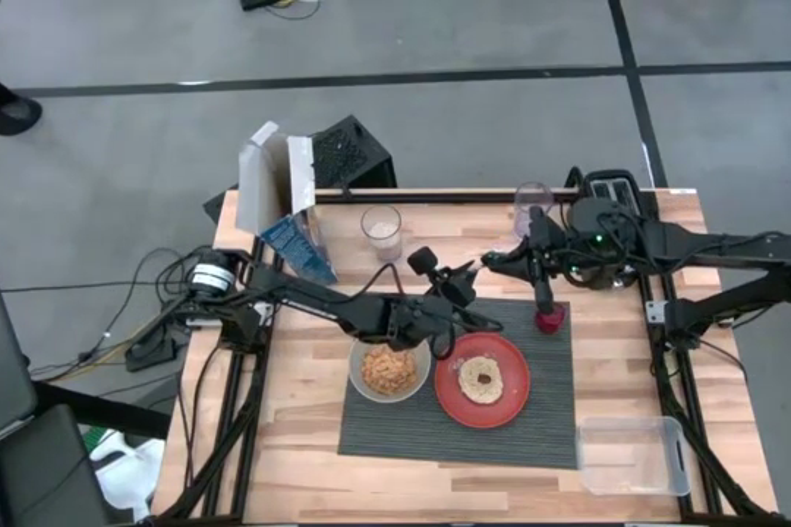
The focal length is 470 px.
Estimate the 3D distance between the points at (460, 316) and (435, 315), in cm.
14.7
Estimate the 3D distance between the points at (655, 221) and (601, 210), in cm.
10.7
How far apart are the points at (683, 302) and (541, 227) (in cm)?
40.4
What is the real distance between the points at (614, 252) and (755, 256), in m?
0.19
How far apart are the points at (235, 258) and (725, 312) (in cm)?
82.6
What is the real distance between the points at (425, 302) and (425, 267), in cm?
10.9
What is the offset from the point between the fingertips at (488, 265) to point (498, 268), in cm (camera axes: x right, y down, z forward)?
1.5, 0.5, -1.8
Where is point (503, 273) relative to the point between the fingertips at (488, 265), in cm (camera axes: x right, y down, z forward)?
2.3, 1.2, -0.9
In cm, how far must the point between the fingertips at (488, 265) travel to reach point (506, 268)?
3.7
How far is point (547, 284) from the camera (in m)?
0.69
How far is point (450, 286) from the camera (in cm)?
77.1
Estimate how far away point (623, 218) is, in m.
0.63
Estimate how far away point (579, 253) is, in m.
0.71
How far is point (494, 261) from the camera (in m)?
0.77
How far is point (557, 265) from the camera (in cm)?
72.1
